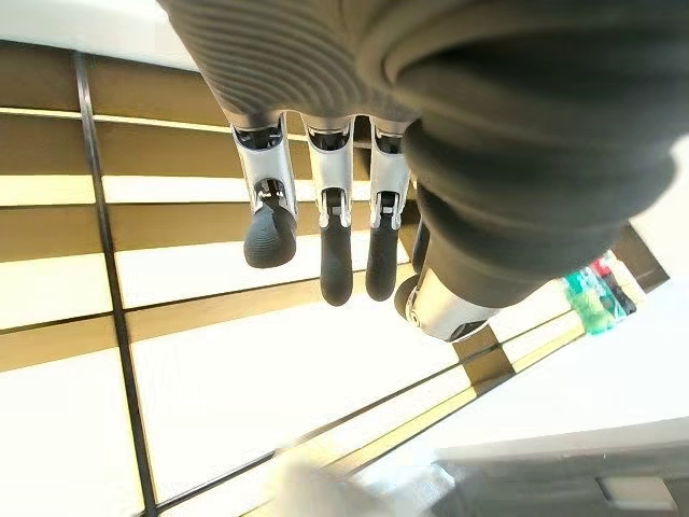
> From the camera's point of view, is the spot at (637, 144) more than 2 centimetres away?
Yes
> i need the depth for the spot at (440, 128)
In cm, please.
About 5.7 centimetres
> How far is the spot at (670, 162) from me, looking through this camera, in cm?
About 5.2 centimetres
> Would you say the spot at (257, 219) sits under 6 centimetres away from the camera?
No
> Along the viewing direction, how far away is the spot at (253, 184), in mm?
About 125 millimetres
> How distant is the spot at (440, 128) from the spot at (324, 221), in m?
About 0.094 metres
